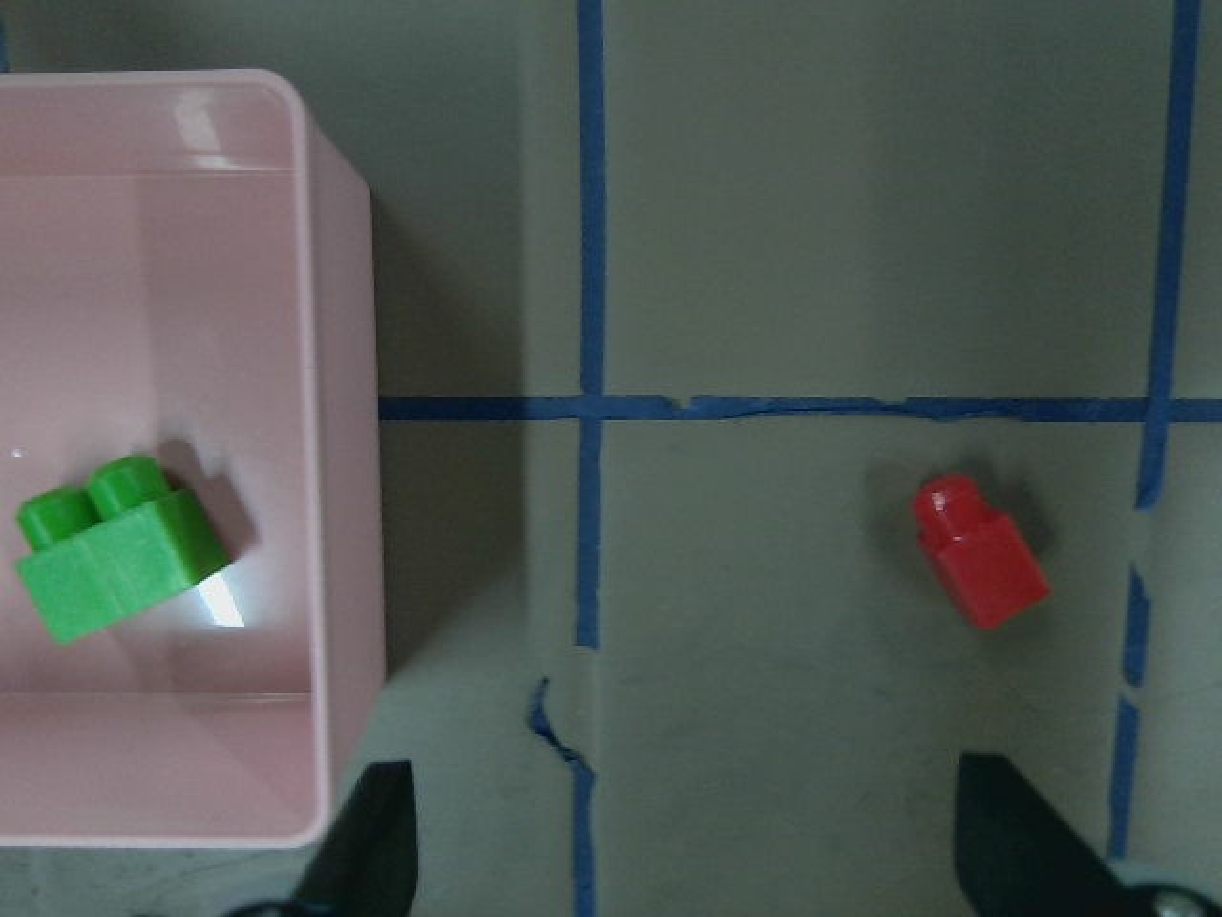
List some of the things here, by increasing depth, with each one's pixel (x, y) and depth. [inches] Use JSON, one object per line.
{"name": "green toy block", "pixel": [109, 551], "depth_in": 13.5}
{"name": "red toy block", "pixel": [980, 556], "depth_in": 13.6}
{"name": "pink plastic bin", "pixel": [186, 272], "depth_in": 14.1}

